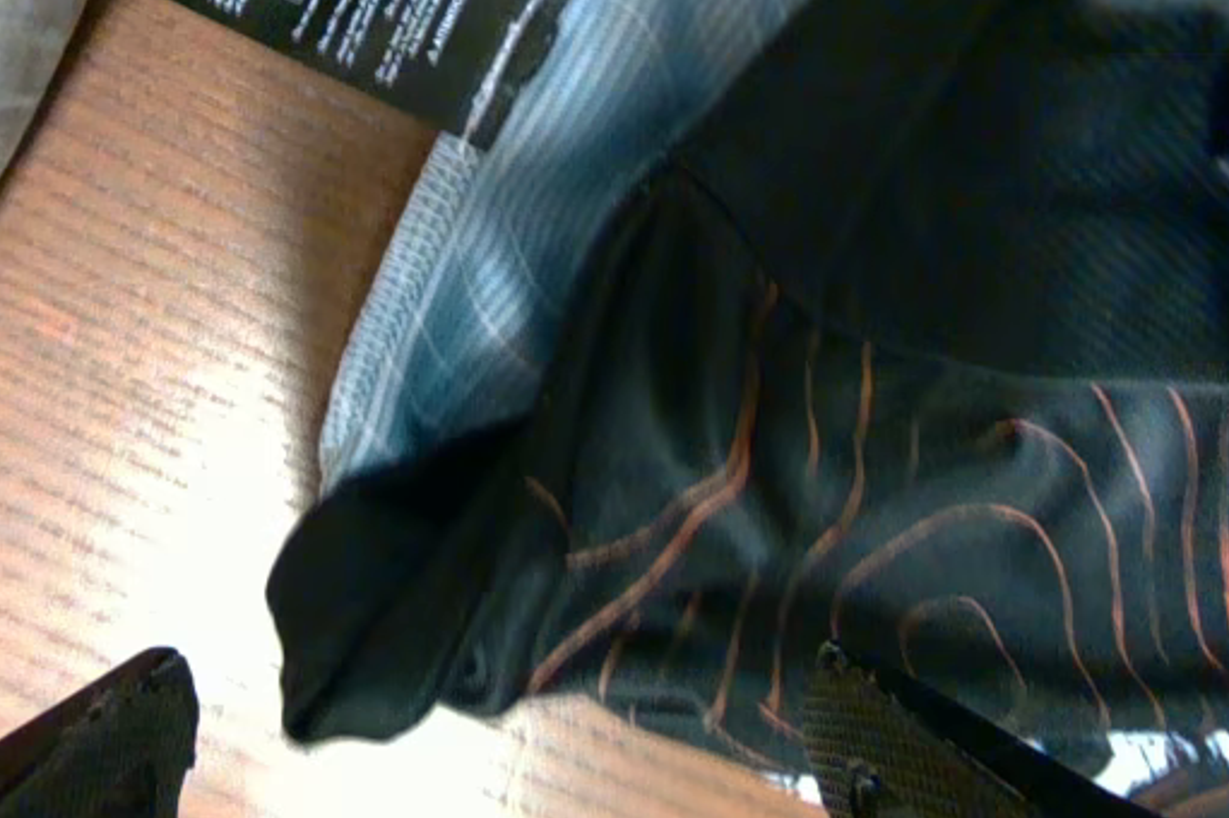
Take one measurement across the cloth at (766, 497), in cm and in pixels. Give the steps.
True span ≈ 12.7 cm
Opposite edges: (766, 51), (766, 771)
Span in the image = 771 − 51 = 720 px
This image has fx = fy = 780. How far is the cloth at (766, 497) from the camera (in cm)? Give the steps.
Depth = focal length × true span ÷ span in the image = 780 × 12.7 ÷ 720 = 13.8 cm
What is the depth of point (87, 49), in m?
0.117
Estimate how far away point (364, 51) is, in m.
0.109
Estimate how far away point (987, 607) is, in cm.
14.5
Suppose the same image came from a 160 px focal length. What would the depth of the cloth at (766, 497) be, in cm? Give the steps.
Depth = focal length × true span ÷ span in the image = 160 × 12.7 ÷ 720 = 2.8 cm
